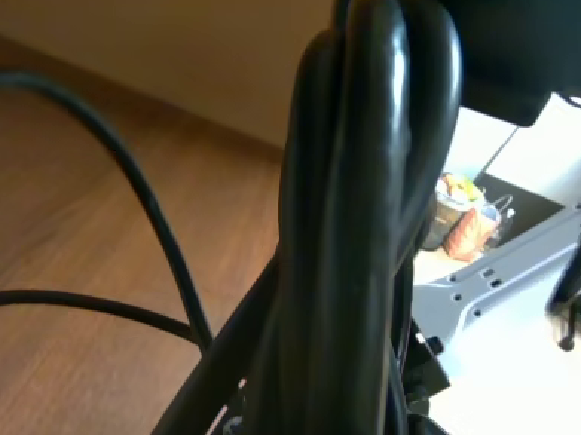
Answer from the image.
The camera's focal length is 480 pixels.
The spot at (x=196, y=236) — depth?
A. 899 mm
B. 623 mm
B. 623 mm
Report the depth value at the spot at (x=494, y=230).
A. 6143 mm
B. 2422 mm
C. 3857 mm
B. 2422 mm
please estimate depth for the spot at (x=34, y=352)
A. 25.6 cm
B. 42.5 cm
B. 42.5 cm
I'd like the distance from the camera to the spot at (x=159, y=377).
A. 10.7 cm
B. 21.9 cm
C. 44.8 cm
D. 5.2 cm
C. 44.8 cm
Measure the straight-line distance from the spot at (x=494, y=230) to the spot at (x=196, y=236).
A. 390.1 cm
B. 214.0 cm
B. 214.0 cm
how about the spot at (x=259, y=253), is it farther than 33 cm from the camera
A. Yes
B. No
A. Yes
